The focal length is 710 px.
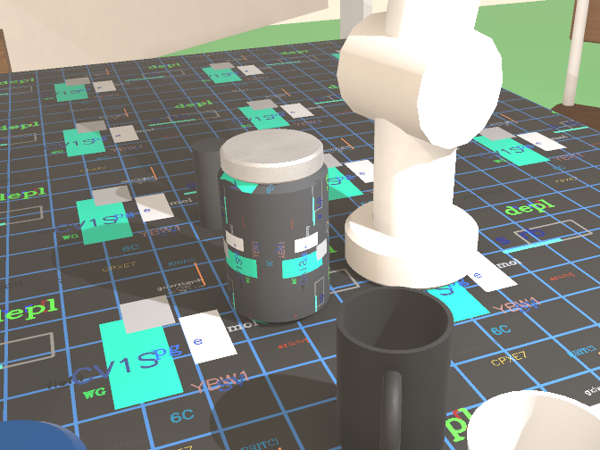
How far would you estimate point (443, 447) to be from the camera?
0.413m

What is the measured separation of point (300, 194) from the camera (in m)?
0.480

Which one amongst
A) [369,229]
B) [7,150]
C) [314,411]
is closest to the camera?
[314,411]

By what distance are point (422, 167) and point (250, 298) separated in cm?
16.4

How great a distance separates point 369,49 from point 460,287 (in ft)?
0.663

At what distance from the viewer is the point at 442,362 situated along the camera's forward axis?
374mm

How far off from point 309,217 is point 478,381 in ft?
0.522

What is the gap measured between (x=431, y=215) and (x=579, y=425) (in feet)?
0.849

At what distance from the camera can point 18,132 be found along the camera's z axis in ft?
3.060

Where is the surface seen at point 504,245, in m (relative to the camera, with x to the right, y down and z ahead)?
(0.184, 0.019, 0.625)

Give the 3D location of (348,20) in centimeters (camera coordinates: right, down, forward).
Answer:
(16.4, -68.4, 236.1)

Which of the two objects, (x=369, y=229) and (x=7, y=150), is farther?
(x=7, y=150)

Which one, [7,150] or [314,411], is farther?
[7,150]

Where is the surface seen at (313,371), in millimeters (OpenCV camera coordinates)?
(10, 100, 479)

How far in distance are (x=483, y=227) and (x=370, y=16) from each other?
9.09 inches

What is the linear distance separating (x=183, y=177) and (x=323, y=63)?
0.508 meters

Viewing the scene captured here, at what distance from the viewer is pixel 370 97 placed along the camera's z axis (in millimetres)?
528

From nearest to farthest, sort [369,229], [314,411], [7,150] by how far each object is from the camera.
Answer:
[314,411] < [369,229] < [7,150]

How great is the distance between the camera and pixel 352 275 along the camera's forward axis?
58.9cm

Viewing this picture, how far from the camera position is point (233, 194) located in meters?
0.485

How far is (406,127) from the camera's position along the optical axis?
1.688ft

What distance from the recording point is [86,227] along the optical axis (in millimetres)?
684
